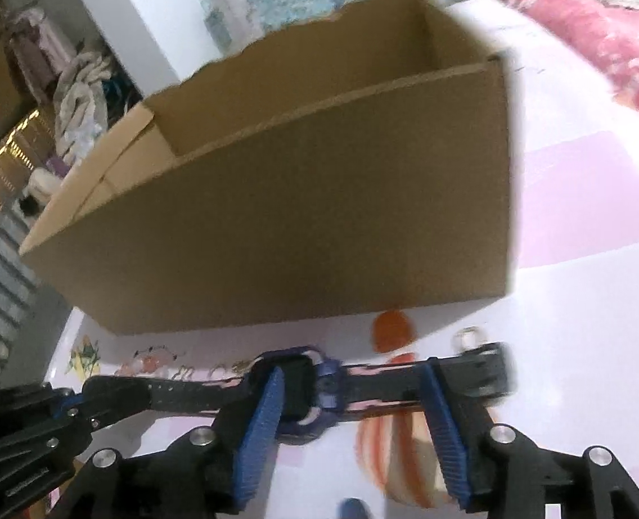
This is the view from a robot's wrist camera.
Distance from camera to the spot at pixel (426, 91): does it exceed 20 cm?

No

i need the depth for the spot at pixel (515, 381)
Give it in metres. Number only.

0.120

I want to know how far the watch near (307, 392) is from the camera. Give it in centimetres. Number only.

13.9

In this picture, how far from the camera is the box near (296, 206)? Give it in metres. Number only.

0.115

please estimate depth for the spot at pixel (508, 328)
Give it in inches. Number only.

5.3

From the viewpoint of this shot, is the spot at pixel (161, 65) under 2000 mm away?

Yes

